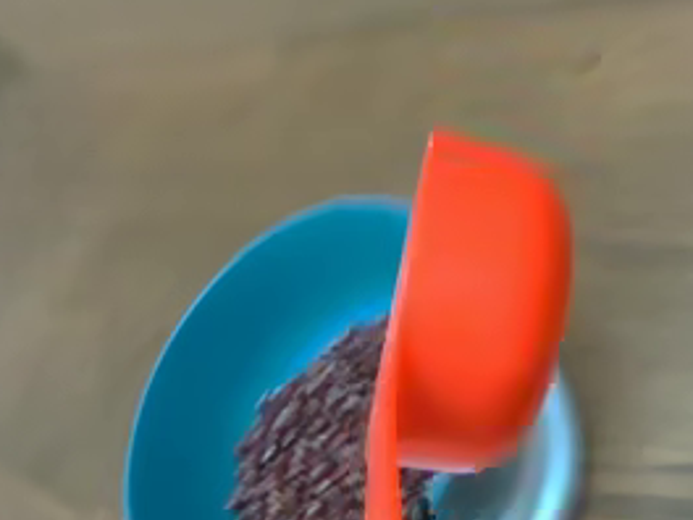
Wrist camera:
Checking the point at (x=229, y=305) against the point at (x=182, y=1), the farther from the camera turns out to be the point at (x=182, y=1).
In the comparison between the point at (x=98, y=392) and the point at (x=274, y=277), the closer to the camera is the point at (x=274, y=277).
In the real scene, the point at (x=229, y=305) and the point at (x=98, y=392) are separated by 24.4 centimeters, point to point.
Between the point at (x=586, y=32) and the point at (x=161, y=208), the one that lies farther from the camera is the point at (x=161, y=208).
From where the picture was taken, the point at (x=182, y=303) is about 58.1 centimeters away.
